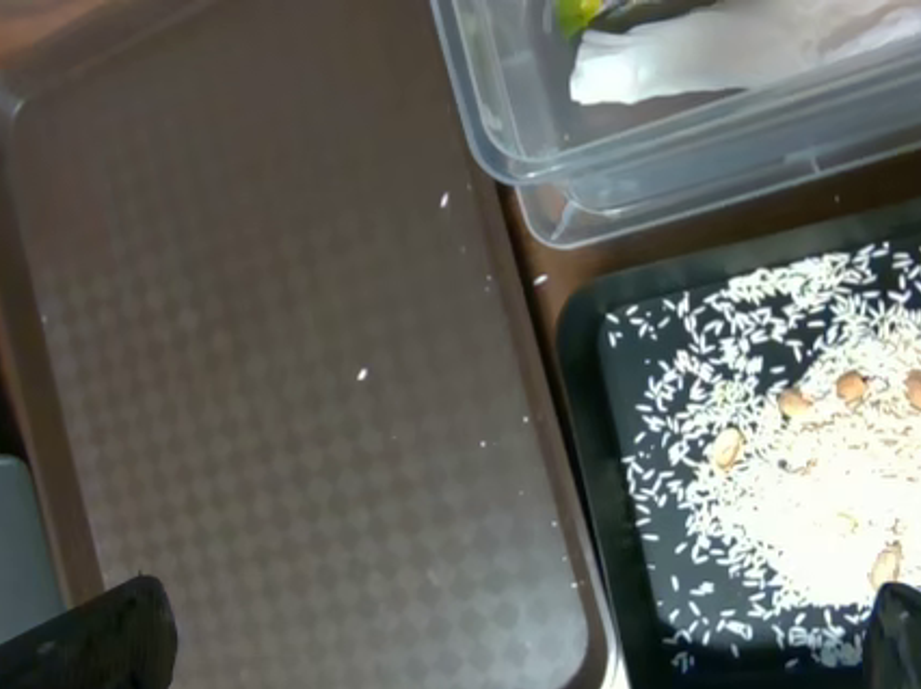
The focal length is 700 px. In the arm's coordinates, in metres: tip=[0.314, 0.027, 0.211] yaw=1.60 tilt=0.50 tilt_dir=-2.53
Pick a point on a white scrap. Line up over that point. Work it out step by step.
White scrap: pixel (666, 63)
Spot straight below the gripper: (658, 458)
Offset right in the picture ≈ 0.005 m
Offset up in the picture ≈ 0.160 m
Picture right, in the arm's axes = (cos(yaw), sin(yaw)) = (cos(1.60), sin(1.60)) = (-0.029, 1.000)
Picture up, in the arm's axes = (-sin(yaw), cos(yaw)) = (-1.000, -0.029)
Move = offset right · picture right + offset up · picture up = 0.005 · (-0.029, 1.000) + 0.160 · (-1.000, -0.029) = (-0.160, 0.000) m
New position = tip + move = (0.314, 0.027) + (-0.160, 0.000) = (0.154, 0.027) m
Distance to move = √((-0.160)² + 0.000²) = 0.160 m
Lined up before the move (within 0.02 m)? 0.160 ≥ 0.02, so no
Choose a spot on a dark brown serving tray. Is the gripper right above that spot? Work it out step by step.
Dark brown serving tray: pixel (258, 325)
Spot straight below the gripper: (658, 458)
Offset right in the picture ≈ -0.202 m
Offset up in the picture ≈ 0.061 m
Picture right, in the arm's axes = (cos(yaw), sin(yaw)) = (cos(1.60), sin(1.60)) = (-0.029, 1.000)
Picture up, in the arm's axes = (-sin(yaw), cos(yaw)) = (-1.000, -0.029)
Move = offset right · picture right + offset up · picture up = -0.202 · (-0.029, 1.000) + 0.061 · (-1.000, -0.029) = (-0.055, -0.204) m
New position = tip + move = (0.314, 0.027) + (-0.055, -0.204) = (0.259, -0.177) m
Distance to move = √((-0.055)² + (-0.204)²) = 0.211 m
Lined up (within 0.02 m)? 0.211 ≥ 0.02, so no
